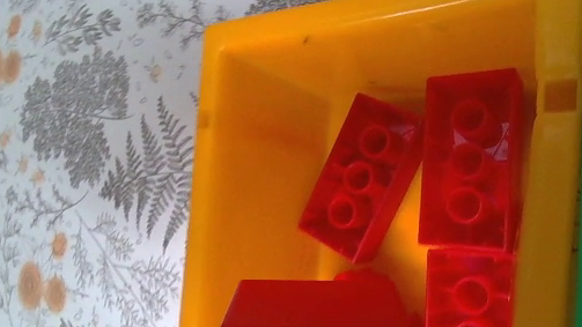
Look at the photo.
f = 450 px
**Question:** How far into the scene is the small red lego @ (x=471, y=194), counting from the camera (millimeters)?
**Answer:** 162 millimeters

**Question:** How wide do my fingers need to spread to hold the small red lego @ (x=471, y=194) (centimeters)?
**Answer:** 3.3 centimeters

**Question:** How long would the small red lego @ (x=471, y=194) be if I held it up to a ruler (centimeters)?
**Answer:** 6.1 centimeters

